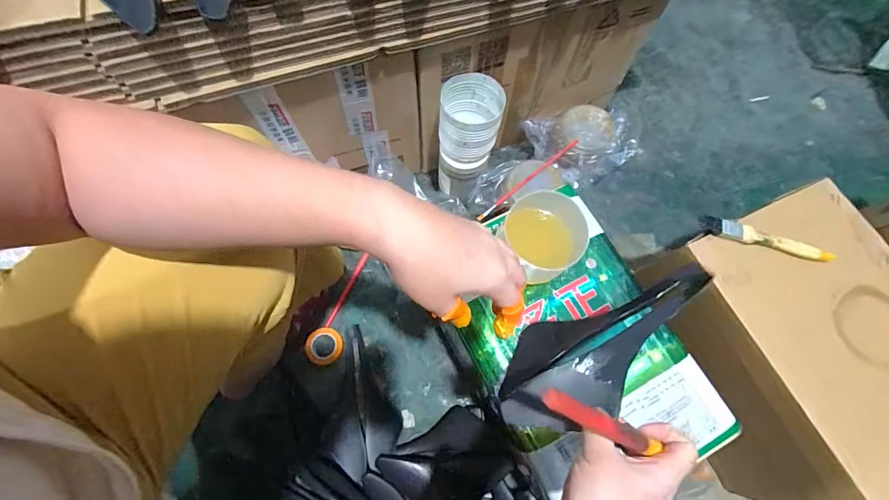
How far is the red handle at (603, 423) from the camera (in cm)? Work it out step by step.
Endpoints: (542, 394), (661, 452)
Real size ≈ 8.9 cm
Size in pixels = √((661 - 542)² + (452 - 394)²) = 132 px
Focal length ≈ 390 px
Depth = focal length · real size / size in pixels = 390 · 8.9 / 132 = 26.3 cm
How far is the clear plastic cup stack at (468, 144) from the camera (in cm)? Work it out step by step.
Endpoints: (473, 72), (466, 201)
Real size ≈ 21.0 cm
Size in pixels = √((473 - 466)² + (201 - 72)²) = 129 px
Depth = focal length · real size / size in pixels = 390 · 21.0 / 129 = 63.5 cm
